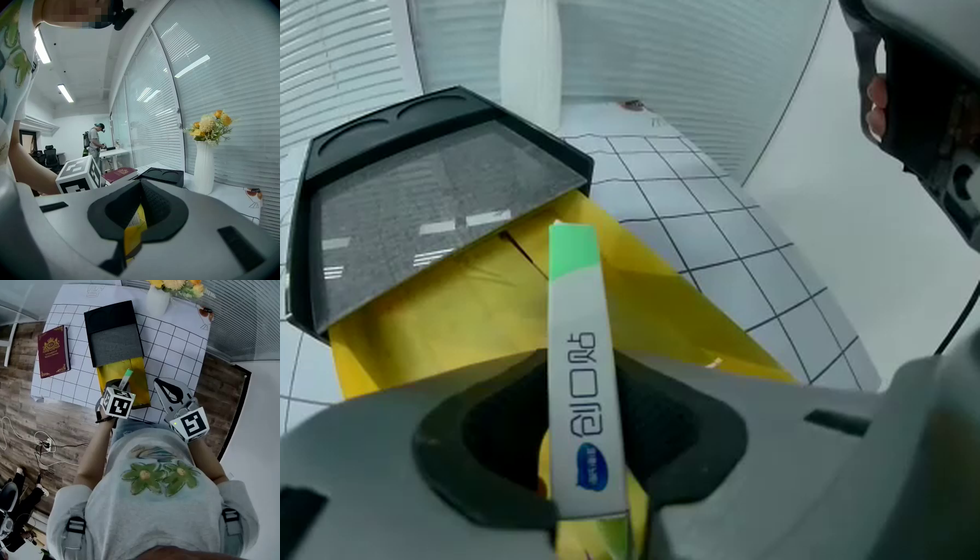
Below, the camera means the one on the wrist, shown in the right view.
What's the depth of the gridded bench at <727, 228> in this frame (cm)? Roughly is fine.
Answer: 28
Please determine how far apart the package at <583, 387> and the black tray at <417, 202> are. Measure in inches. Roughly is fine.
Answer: 6
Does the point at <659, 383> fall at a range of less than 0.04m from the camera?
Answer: no
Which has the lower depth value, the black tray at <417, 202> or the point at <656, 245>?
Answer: black tray at <417, 202>
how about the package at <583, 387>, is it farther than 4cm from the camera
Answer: yes
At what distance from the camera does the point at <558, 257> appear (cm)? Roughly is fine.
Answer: 10
